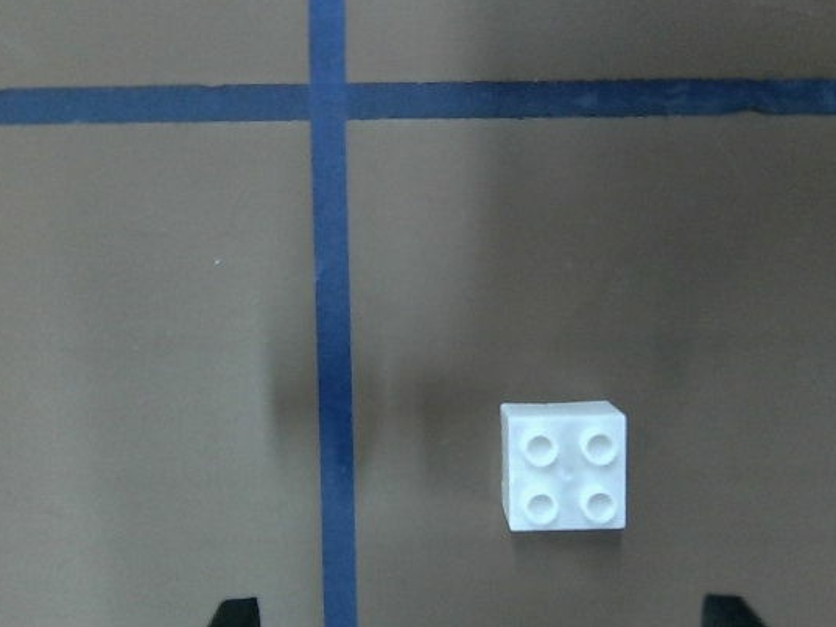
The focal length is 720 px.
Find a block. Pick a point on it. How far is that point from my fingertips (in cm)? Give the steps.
Where the fingertips would meet: pixel (484, 603), depth ≈ 16.0 cm
Block: pixel (561, 450), depth ≈ 19.2 cm
Forward = object depth - fingertip depth = 19.2 - 16.0 = 3.2 cm
Right of the fingertips ≈ 2.3 cm
Down from the fingertips ≈ -2.9 cm
Distance = sqrt(forward^2 + right^2 + down^2) = sqrt(3.2^2 + 2.3^2 + (-2.9)^2) = 4.9 cm
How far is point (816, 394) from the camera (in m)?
0.208
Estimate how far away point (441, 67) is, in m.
0.197
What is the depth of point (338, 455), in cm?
21.0
